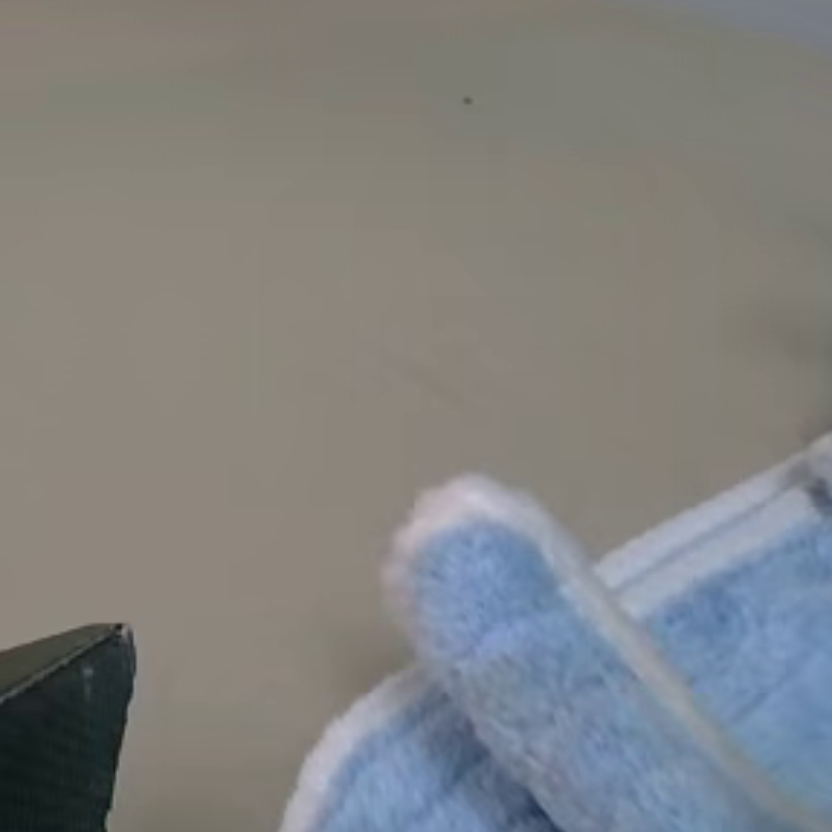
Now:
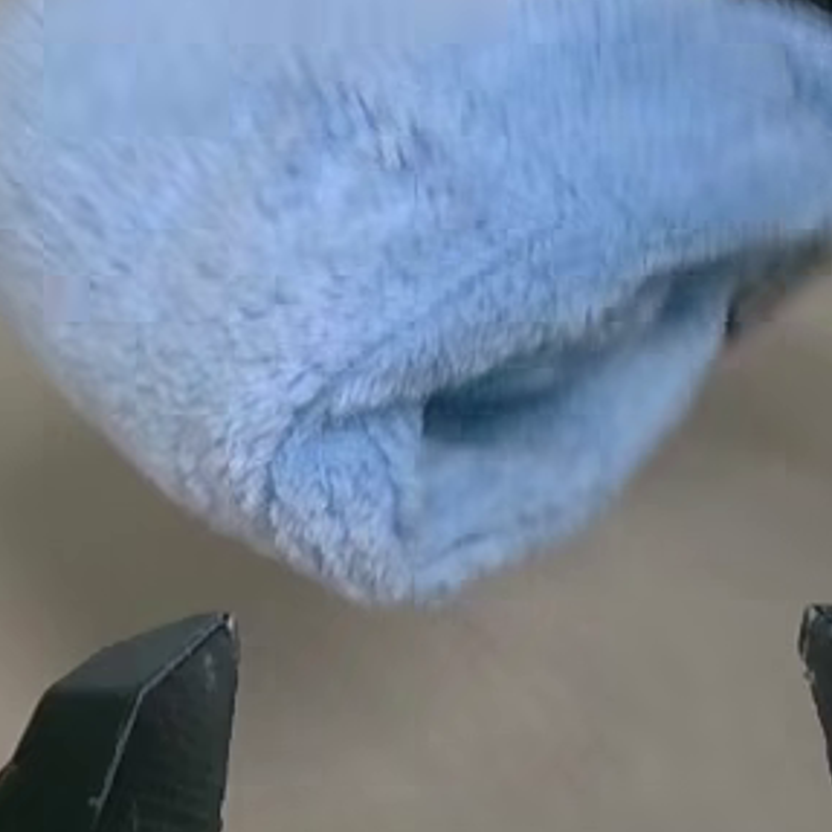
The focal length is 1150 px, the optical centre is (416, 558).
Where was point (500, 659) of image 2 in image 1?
out of view
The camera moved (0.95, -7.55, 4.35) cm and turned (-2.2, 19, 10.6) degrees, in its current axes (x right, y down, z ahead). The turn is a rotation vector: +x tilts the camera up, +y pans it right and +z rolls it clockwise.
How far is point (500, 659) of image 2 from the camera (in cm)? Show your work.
In image 1: out of view, so can't triangulate
Depth ≈ 29.6 cm
